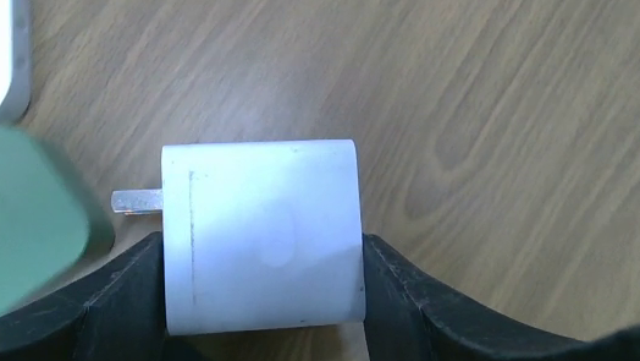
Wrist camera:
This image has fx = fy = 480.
Find the depth of the white charger at x=264, y=245. Tell me briefly.
About 5.0 inches from the camera.
How wide does the white charger at x=264, y=245 measure? Tell me briefly.
About 2.1 inches across.
